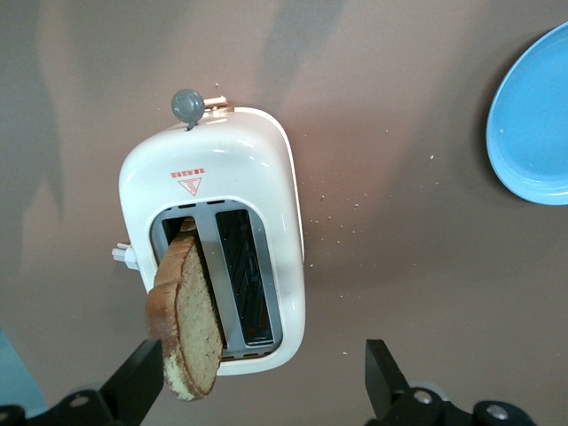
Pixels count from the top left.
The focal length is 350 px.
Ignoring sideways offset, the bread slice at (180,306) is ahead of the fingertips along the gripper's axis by 5.8 centimetres.
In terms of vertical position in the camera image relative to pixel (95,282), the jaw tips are further down.
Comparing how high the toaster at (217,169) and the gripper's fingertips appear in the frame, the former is higher.
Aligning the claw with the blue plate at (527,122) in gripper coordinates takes 28.1 centimetres to the right and 14.9 centimetres up.
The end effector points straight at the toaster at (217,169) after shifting 3.8 centimetres to the left and 8.8 centimetres up.
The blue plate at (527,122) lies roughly 39.5 centimetres from the fingertips.
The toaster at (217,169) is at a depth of 23.9 centimetres.
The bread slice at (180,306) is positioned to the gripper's left.
